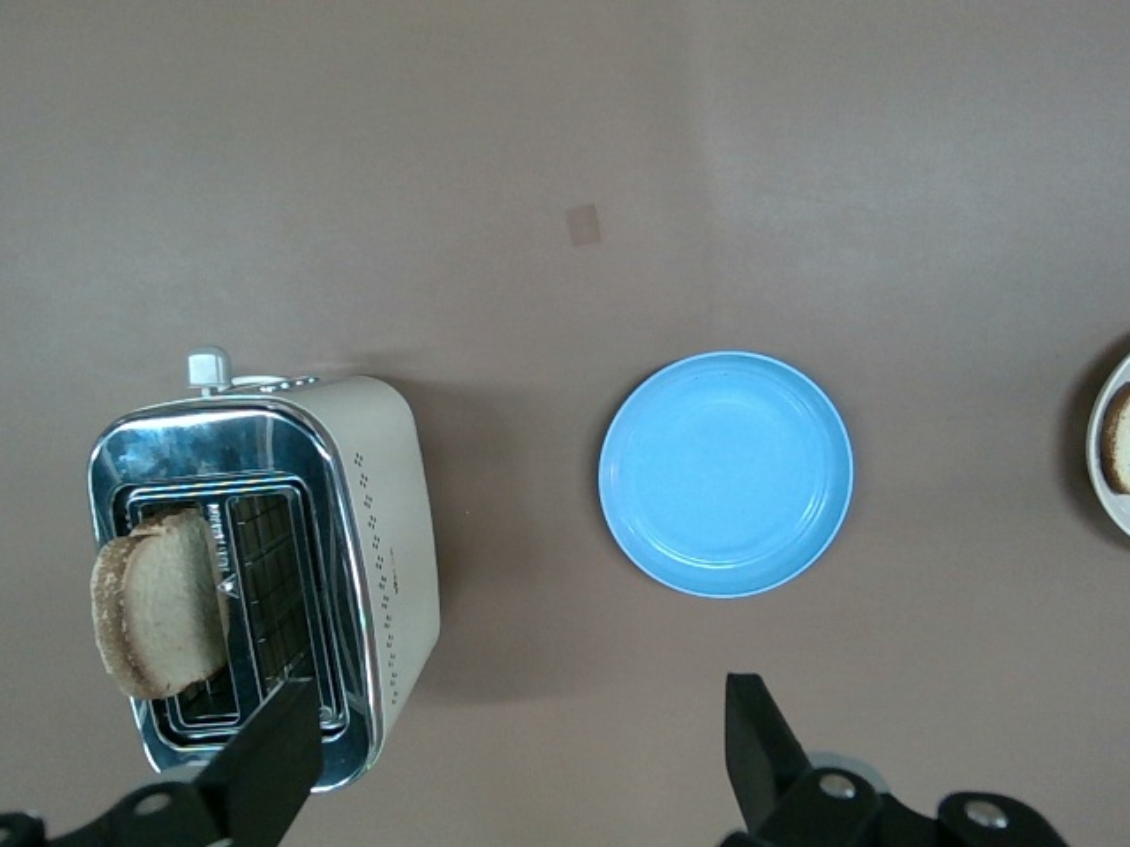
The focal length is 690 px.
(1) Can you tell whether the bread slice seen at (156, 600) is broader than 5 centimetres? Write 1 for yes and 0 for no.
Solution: 1
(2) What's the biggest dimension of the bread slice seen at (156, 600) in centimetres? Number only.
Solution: 9.8
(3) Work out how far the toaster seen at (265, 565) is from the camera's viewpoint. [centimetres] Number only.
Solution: 41.9
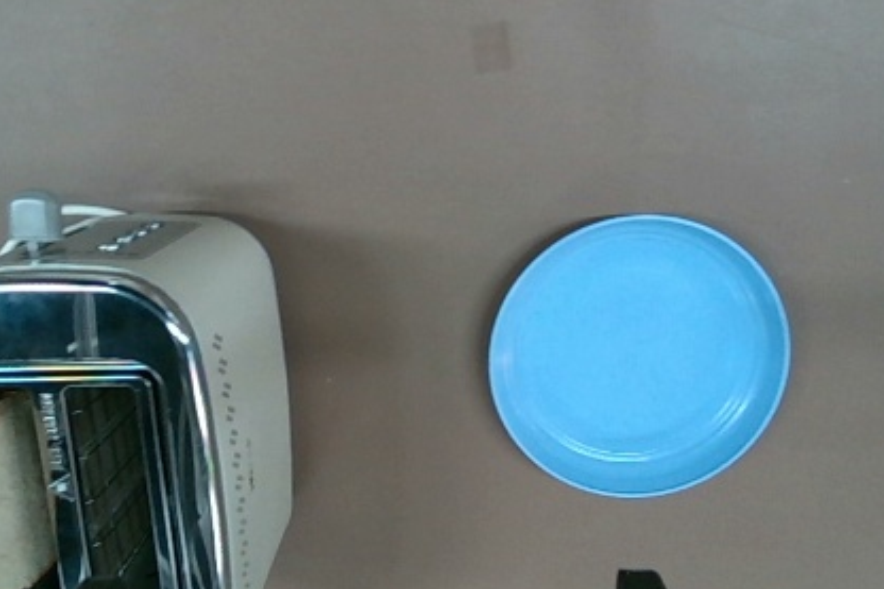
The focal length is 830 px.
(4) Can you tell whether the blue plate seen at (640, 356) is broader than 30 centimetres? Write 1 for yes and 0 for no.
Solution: 0
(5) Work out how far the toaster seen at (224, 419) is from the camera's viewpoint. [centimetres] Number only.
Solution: 41.8
